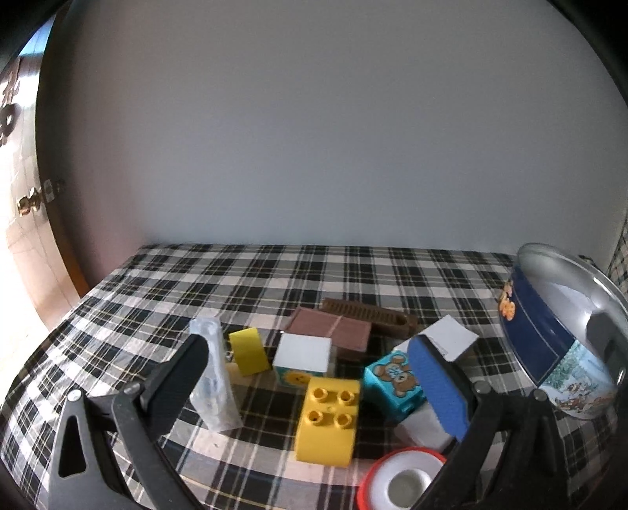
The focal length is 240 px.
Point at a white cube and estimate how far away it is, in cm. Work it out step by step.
Pixel: (302, 355)
Edges: (274, 358), (330, 364)
Size in the image = sqrt((330 - 274)^2 + (364 - 358)^2) = 56 px
True size: about 4.0 cm
Depth = focal length * true size / size in the image = 240 * 4.0 / 56 = 17.1 cm
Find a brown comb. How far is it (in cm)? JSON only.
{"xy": [369, 316], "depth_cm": 22.7}
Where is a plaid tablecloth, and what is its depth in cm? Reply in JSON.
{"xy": [314, 275], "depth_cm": 31.9}
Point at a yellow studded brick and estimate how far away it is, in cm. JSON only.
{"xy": [328, 420], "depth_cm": 11.6}
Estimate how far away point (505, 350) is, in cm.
17.5
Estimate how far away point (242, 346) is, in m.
0.18
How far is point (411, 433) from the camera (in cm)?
11.5
